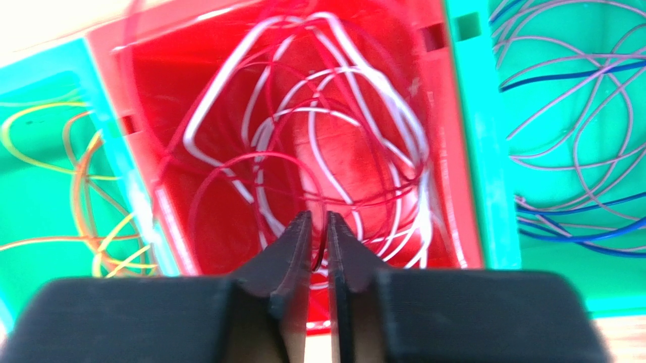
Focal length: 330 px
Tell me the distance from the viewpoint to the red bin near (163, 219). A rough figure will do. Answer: ~13 cm
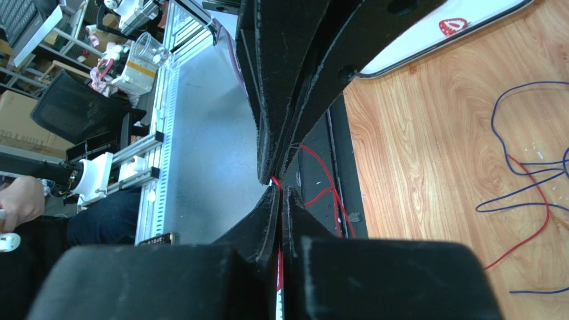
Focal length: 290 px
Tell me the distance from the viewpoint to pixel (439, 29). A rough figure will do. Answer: ~43 cm
